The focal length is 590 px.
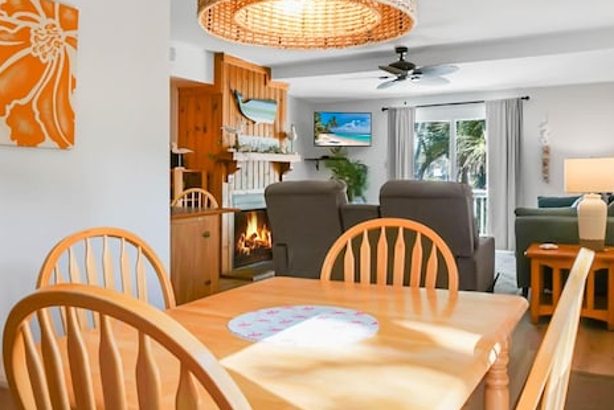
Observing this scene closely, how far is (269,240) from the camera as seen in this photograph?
7.60m

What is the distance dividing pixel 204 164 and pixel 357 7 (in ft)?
16.8

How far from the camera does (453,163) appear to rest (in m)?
8.69

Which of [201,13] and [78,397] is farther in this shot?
[201,13]

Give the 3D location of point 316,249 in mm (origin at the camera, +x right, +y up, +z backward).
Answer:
(76, -343, -4538)

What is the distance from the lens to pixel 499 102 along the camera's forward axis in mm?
8137

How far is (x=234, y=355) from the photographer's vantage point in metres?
1.20

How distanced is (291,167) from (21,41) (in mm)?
5961

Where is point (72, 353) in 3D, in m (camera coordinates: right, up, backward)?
(-0.31, -0.19, -0.75)

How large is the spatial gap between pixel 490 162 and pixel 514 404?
19.8 ft

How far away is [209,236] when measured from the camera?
4.42m

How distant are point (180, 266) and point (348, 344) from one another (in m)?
2.99

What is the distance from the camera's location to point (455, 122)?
8.65 meters

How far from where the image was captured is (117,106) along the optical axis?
258cm

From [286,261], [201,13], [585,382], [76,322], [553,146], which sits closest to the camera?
[76,322]

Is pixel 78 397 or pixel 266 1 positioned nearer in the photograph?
pixel 78 397

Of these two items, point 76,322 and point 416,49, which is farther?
point 416,49

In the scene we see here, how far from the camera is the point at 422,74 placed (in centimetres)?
580

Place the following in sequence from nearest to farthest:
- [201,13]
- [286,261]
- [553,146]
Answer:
[201,13]
[286,261]
[553,146]

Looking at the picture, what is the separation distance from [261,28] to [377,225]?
0.84 metres

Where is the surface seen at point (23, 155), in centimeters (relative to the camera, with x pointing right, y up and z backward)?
(-107, 19, -219)

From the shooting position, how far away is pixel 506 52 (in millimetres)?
5943

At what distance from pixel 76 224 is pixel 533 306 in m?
3.15
